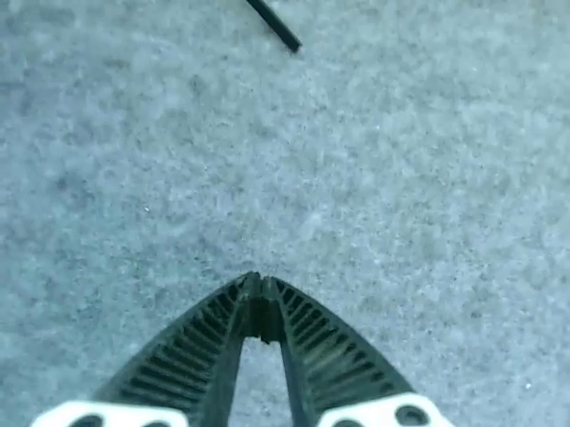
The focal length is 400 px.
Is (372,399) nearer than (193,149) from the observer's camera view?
Yes

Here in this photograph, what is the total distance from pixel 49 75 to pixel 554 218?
213 mm

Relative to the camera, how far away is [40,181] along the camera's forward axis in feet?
0.49

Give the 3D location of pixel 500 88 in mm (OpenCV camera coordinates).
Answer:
(91, -56, 180)

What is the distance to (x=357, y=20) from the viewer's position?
180mm

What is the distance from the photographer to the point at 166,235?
15.0 centimetres

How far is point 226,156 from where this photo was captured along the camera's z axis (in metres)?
0.16

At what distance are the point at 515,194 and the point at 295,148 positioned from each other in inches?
3.69

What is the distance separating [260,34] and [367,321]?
0.13 metres

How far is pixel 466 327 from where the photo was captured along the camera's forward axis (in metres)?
0.15

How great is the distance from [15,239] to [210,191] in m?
0.07

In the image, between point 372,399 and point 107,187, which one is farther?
point 107,187

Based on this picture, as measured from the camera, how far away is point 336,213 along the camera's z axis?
0.16 metres

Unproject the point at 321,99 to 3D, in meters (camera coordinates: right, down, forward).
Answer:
(0.011, -0.048, 0.169)

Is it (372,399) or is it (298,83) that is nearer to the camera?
(372,399)

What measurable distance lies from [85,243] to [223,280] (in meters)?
0.05

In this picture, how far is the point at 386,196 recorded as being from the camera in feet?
0.53

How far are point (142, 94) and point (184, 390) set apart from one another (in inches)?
4.79

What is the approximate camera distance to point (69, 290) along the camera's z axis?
0.14 meters

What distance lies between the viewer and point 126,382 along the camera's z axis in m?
0.08

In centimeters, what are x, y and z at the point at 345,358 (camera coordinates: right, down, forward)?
(1.1, 3.3, 9.1)
